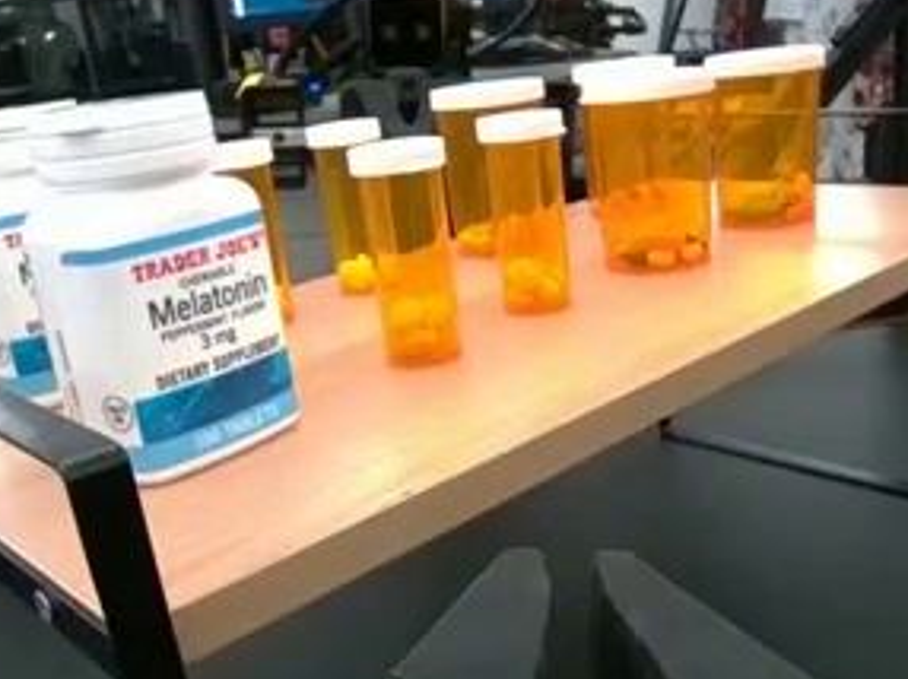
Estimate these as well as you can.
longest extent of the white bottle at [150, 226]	0.083 m
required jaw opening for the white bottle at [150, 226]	0.051 m
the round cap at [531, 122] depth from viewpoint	0.314 m
